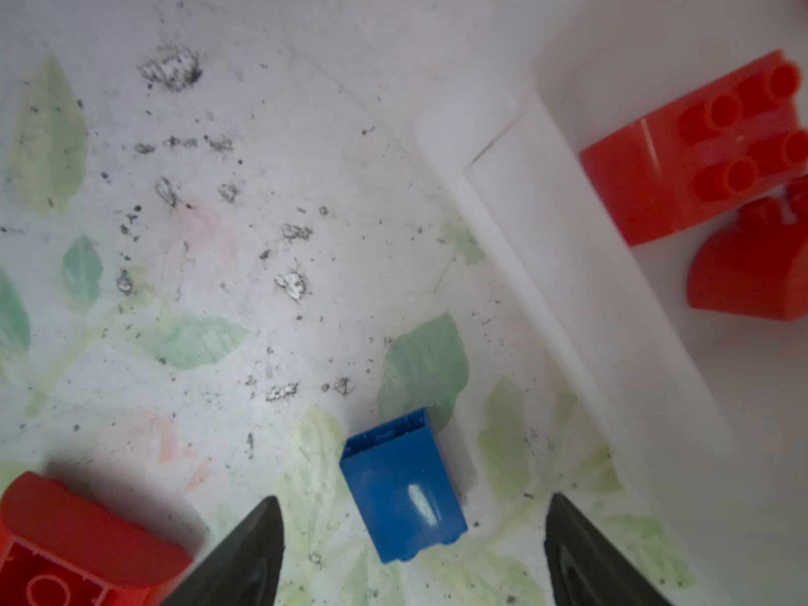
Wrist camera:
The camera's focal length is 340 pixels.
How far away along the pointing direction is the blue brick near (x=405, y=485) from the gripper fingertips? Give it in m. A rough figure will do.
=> 0.02 meters
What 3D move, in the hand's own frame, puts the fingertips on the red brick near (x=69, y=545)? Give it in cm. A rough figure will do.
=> left: 12 centimeters, down: 3 centimeters and forward: 1 centimeter
